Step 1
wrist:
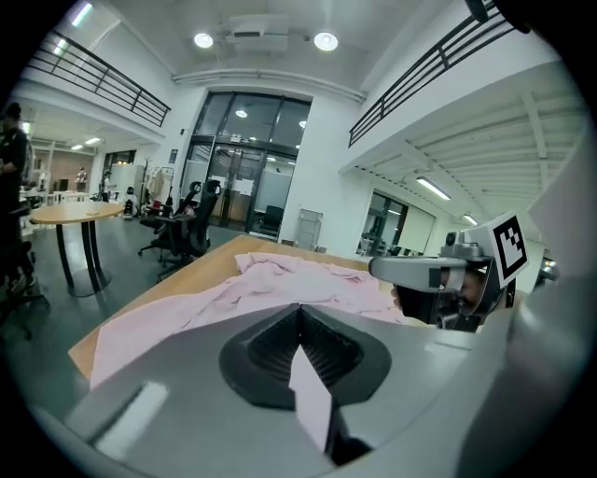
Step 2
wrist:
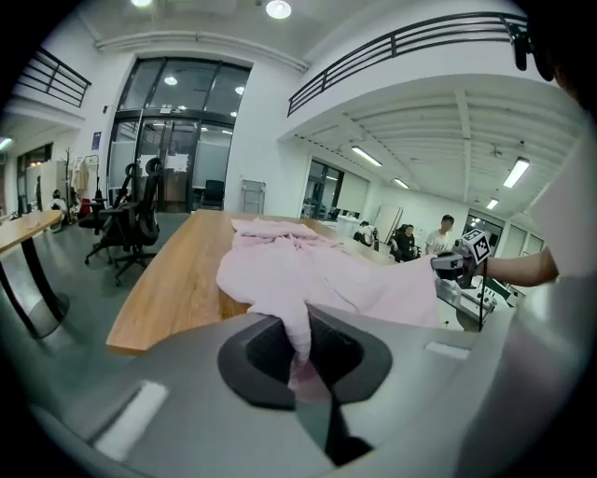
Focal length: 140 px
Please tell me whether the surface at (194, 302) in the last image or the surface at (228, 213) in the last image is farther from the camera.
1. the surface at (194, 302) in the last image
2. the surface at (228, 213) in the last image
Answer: 2. the surface at (228, 213) in the last image
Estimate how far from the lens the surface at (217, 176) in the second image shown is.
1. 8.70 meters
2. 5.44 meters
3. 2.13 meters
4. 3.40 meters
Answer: 4. 3.40 meters
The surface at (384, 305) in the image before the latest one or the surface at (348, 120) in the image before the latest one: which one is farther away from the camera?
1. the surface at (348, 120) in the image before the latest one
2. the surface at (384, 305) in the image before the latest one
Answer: 1. the surface at (348, 120) in the image before the latest one
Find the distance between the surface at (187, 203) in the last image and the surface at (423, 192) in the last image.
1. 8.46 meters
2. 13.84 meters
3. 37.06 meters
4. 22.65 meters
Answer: 1. 8.46 meters
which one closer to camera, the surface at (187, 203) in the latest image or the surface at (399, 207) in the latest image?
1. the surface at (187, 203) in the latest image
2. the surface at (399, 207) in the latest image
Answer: 1. the surface at (187, 203) in the latest image
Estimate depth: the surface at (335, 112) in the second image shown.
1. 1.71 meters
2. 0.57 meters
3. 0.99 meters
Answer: 1. 1.71 meters
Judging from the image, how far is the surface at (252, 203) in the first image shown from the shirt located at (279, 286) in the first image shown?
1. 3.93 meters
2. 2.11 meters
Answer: 1. 3.93 meters
